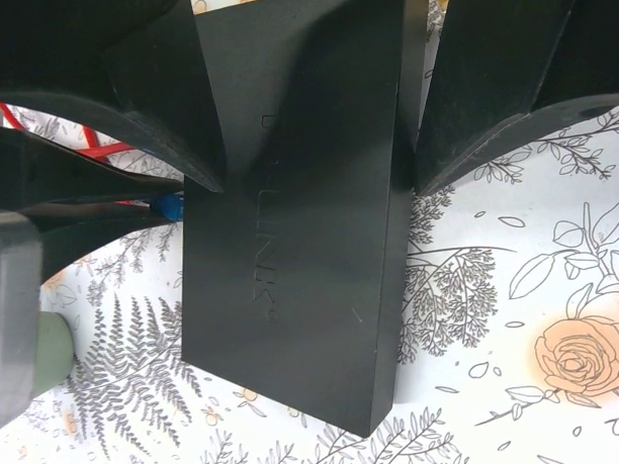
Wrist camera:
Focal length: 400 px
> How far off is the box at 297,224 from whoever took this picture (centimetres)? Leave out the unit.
14.7
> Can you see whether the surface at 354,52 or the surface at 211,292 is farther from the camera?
surface at 211,292
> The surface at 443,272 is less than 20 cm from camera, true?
yep
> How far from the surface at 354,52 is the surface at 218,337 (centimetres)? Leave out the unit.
12.5
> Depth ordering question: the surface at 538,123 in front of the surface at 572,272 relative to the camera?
yep
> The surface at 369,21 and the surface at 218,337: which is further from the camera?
surface at 218,337
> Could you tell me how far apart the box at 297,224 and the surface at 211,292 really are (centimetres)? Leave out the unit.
5.4
